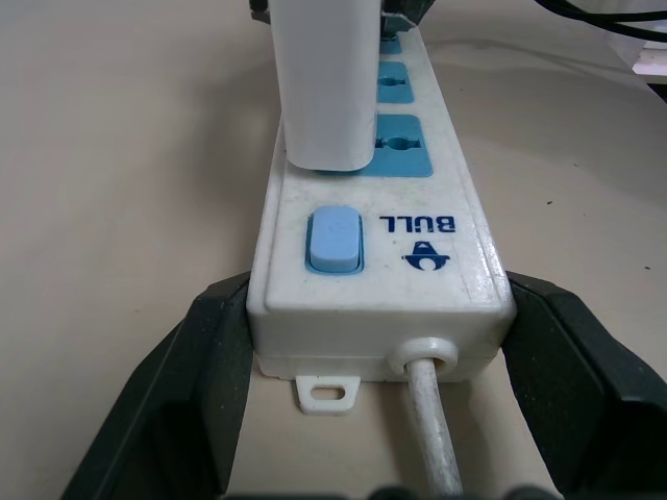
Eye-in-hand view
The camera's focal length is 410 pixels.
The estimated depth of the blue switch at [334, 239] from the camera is 92 millimetres.
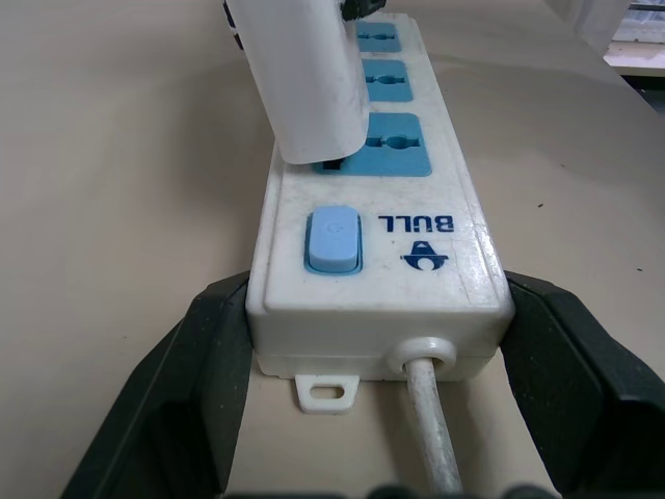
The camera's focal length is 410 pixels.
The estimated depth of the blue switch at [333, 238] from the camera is 91 millimetres.
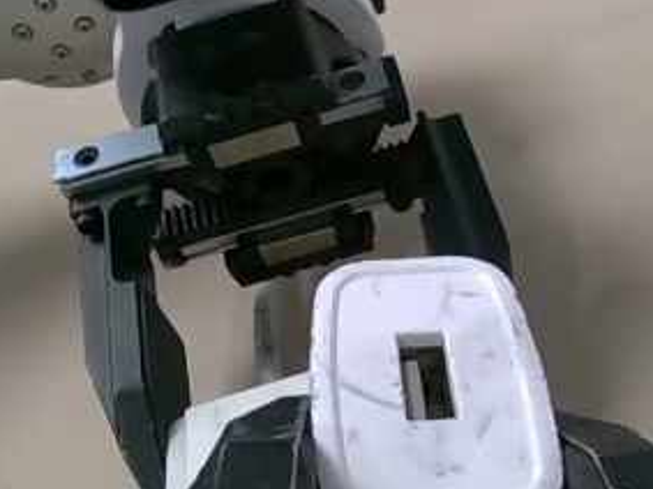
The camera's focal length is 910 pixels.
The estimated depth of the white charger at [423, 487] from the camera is 79 millimetres.
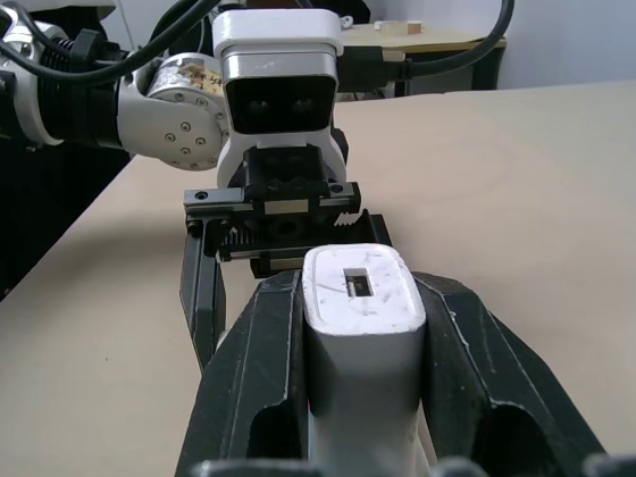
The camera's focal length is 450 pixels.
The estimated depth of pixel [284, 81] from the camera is 159 millimetres.
